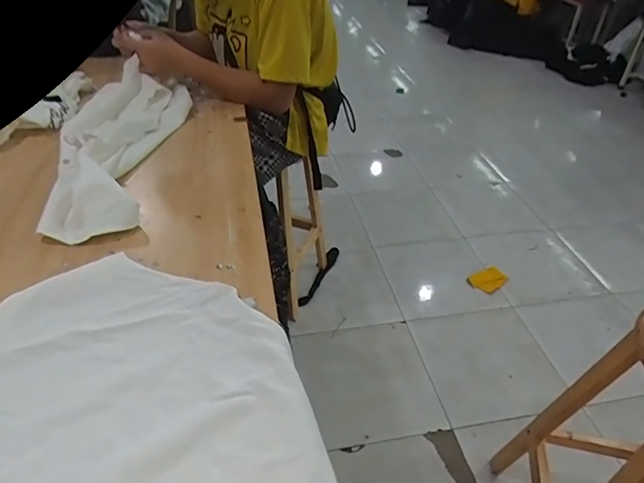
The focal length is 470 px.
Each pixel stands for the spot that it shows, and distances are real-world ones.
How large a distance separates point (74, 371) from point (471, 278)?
1.501 metres

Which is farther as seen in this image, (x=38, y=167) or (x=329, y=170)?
(x=329, y=170)

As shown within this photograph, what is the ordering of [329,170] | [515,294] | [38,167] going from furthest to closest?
[329,170] > [515,294] > [38,167]

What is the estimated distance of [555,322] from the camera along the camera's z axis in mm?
1630

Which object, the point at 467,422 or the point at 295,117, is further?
the point at 467,422

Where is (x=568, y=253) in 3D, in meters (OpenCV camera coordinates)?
(1.034, 0.051, 1.973)

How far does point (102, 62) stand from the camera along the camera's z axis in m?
1.329

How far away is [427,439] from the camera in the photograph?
1.261m

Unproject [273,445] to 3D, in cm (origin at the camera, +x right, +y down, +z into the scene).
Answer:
(-4.5, 18.6, 43.0)

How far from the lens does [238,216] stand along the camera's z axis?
70.6 centimetres

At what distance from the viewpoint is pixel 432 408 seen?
1333mm

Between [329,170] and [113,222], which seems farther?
[329,170]

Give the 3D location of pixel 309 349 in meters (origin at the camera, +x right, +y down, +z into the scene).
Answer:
(-0.039, 0.330, 1.436)

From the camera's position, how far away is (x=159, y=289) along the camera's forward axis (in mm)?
579

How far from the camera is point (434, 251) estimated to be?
185.1 centimetres

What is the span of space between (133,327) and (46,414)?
0.386 feet

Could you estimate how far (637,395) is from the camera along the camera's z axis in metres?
1.298

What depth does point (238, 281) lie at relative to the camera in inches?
23.49

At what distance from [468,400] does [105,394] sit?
1.112m

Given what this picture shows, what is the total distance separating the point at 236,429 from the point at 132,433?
9.6 cm

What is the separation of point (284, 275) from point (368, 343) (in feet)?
1.581

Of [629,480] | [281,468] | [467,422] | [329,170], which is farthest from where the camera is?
[329,170]

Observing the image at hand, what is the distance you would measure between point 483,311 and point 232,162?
1.136 metres
